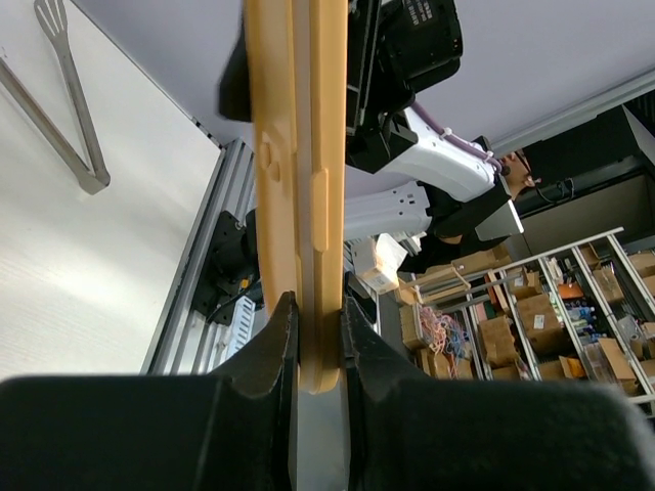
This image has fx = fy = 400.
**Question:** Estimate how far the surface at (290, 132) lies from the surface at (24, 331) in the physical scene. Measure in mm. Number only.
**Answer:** 398

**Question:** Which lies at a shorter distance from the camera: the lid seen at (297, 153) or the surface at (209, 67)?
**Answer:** lid seen at (297, 153)

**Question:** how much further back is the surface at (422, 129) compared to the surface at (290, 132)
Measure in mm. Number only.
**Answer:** 306

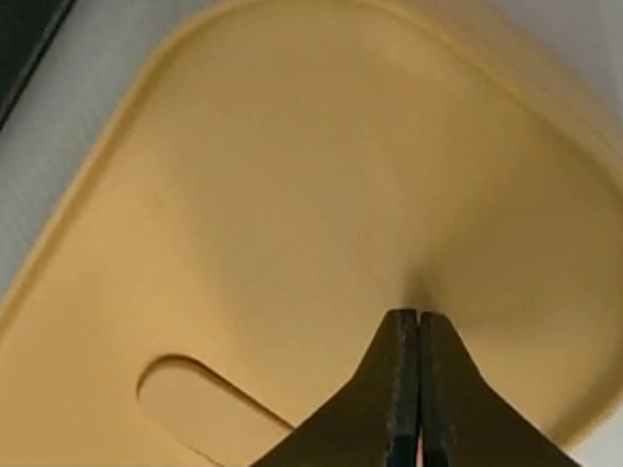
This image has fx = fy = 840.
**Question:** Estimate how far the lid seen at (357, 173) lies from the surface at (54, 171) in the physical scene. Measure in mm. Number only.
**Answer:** 101

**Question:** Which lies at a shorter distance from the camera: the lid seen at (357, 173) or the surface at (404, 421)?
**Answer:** surface at (404, 421)

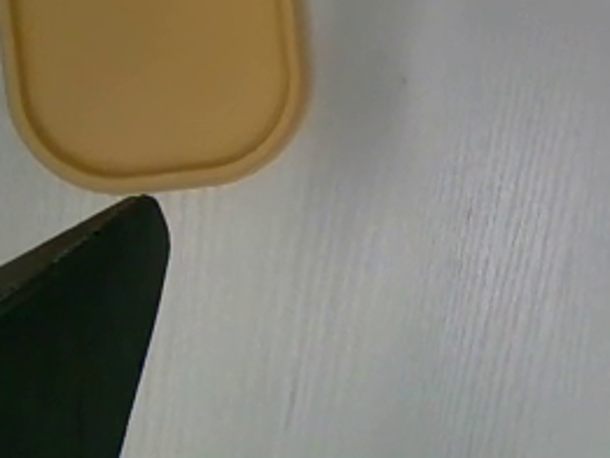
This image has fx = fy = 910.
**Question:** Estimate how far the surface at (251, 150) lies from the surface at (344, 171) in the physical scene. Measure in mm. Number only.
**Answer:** 33

